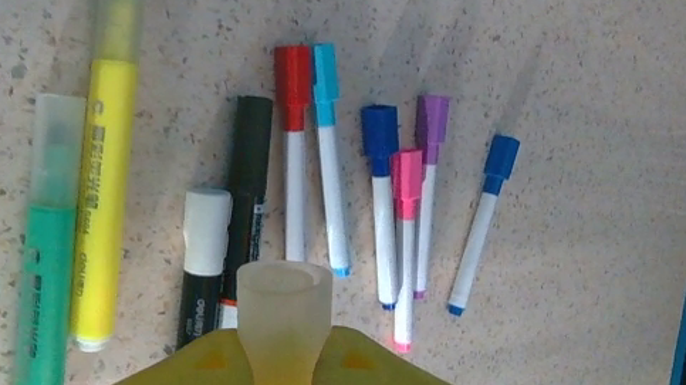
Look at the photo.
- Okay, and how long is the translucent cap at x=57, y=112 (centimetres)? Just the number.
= 3.5
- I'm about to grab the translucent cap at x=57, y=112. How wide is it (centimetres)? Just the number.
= 1.4
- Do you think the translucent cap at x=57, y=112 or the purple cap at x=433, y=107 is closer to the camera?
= translucent cap
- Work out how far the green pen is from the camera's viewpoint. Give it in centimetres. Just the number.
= 17.5
